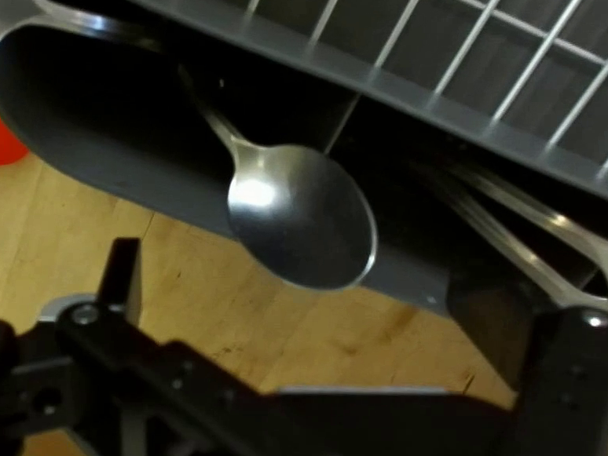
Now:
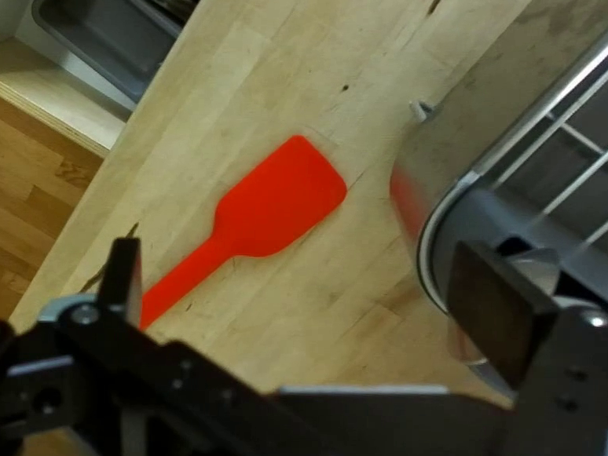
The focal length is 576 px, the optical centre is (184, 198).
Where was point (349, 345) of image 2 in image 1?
[151, 252]
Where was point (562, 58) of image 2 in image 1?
out of view
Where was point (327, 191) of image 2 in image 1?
hidden
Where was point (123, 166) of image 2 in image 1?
out of view
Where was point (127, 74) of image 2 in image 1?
out of view
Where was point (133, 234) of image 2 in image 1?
out of view
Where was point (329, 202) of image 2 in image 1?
hidden
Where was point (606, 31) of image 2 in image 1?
out of view
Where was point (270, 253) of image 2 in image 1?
[20, 157]
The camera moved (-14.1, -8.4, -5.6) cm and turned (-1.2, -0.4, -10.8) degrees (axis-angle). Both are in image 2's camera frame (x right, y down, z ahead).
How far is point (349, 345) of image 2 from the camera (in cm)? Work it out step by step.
Same point in image 1: (151, 252)
Lens distortion: small
Corrected for the turn = (151, 252) rotated by (1.2, 0.4, 10.8) degrees = (147, 233)
Parallax in x = 147 - 349 = -202 px
Pixels from centre = 147 - 184 = -37 px
Depth = (focal length * move right - pixels from centre * move ahead) / parallax = (576 * (-14.1) - (-37) * (-5.6)) / (-202) = (-8121.6 - 207.2) / (-202) = -8328.8 / (-202) = 41.2 cm
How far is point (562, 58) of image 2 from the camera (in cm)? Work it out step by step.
Same point in image 1: out of view, so can't triangulate
Depth by eye: about 20.5 cm
